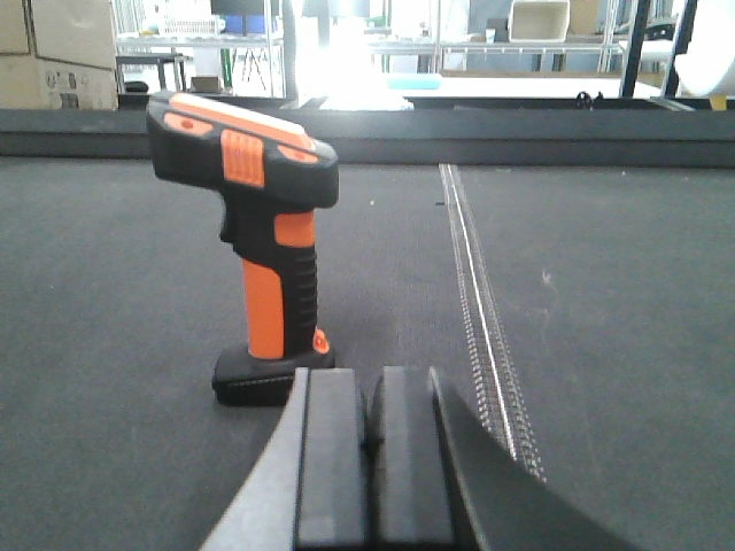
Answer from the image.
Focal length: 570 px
Q: What depth would a depth sensor at the camera report for point (98, 129)? Report lengths in mm. A rough figure will do. Just the number.
A: 932
Q: How far does the camera sit from point (28, 400)? Report lengths in mm. A rough figure will do. Just the number.
A: 361
Q: Compute the norm of the vector from point (98, 129) to point (548, 427). Report lengths in mm. A rough figure will do. Just the number.
A: 861
